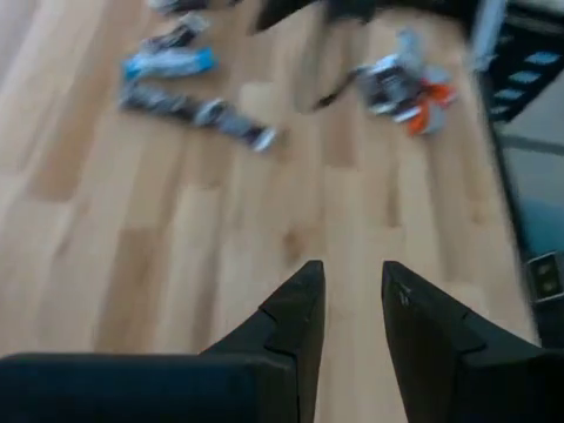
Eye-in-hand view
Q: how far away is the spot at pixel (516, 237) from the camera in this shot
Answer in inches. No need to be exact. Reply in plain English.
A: Roughly 16 in from the viewpoint.
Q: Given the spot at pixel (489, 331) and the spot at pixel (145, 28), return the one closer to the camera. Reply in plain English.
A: It looks like the spot at pixel (489, 331) is nearer.
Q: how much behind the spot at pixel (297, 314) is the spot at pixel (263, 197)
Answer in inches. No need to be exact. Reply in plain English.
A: It's 12 in deeper.
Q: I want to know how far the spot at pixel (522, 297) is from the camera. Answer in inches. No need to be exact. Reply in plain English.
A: The depth is 15 in.
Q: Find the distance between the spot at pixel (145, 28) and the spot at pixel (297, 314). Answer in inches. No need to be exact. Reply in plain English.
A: Looks like 19 in.
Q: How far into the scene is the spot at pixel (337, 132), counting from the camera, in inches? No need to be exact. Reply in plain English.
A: It's about 17 in away.
